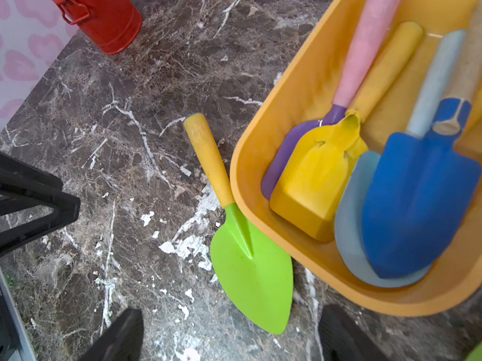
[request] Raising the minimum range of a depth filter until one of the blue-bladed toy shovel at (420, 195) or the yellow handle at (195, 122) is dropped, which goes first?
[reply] The blue-bladed toy shovel
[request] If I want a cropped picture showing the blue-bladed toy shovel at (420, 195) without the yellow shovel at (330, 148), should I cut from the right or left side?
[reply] Left
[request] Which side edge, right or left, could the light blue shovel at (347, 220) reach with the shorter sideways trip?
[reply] Right
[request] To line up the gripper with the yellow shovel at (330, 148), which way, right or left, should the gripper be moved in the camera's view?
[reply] Right
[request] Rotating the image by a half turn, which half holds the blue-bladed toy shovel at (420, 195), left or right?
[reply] Left
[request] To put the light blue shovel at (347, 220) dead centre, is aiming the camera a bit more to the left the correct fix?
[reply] No
